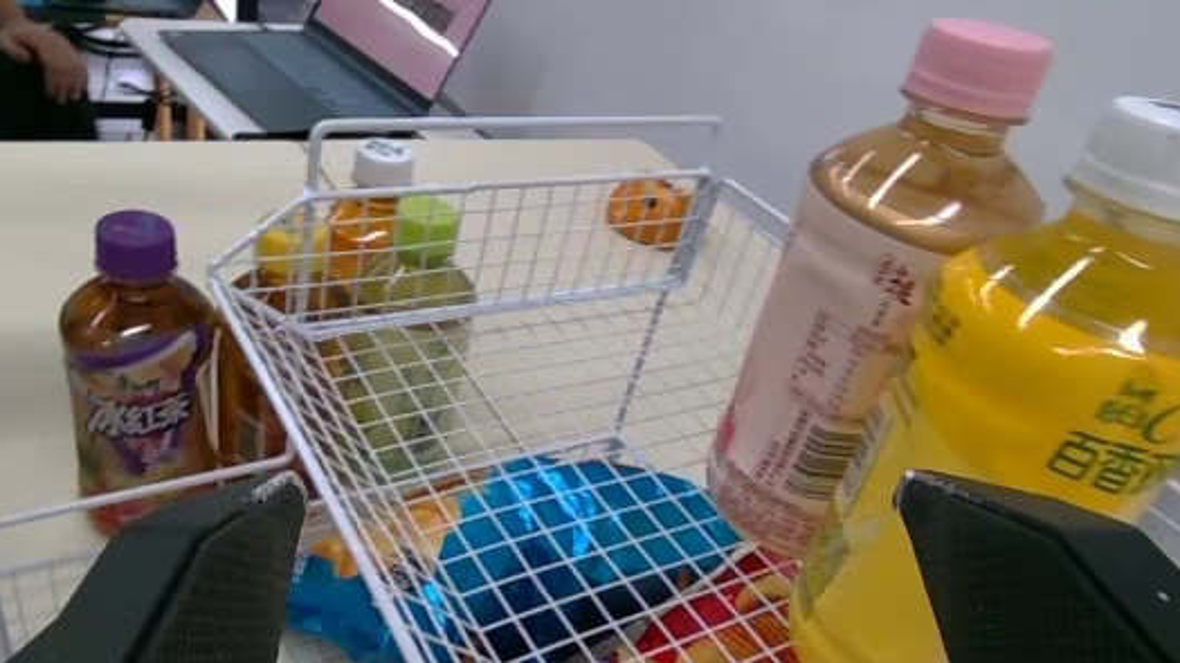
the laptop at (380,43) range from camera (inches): 47
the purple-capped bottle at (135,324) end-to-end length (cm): 11
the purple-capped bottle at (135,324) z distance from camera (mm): 337
